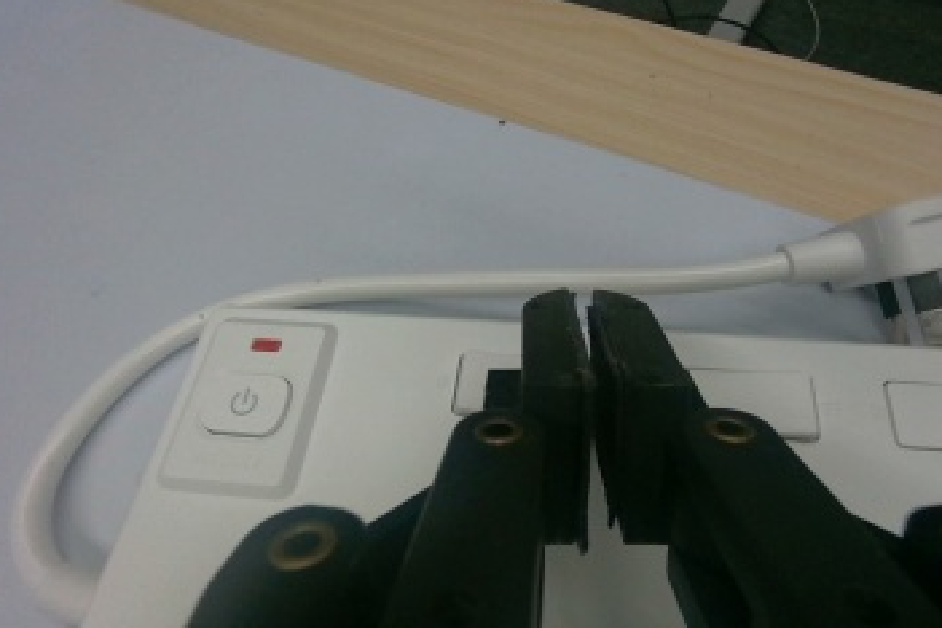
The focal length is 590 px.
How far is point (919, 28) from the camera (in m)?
1.201
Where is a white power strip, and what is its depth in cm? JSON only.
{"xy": [323, 395], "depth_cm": 12.4}
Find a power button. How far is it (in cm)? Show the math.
Location: (240, 398)
Opposite edges: (197, 405), (288, 405)
Apparent size = 288 - 197 = 91 px
Real size ≈ 2.0 cm
Distance from the camera = focal length * real size / apparent size = 590 * 2.0 / 91 = 13.0 cm
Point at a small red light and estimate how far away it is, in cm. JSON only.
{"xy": [264, 344], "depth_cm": 12.9}
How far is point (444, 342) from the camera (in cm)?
12.8
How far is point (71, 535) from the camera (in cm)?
13.5
